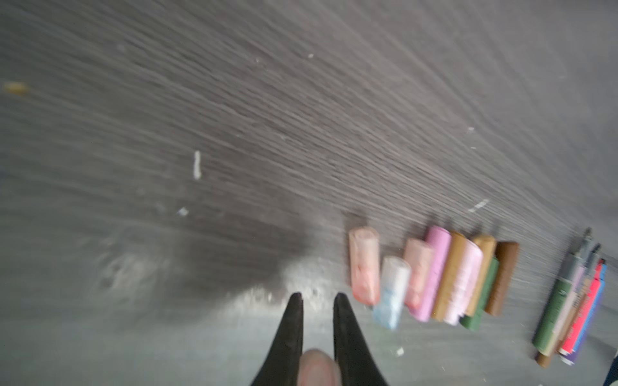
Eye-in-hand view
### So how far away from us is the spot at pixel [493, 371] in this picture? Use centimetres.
22.9 cm

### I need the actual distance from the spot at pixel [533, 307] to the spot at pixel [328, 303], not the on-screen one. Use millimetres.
272 mm

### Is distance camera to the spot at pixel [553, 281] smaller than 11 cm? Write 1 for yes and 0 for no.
0

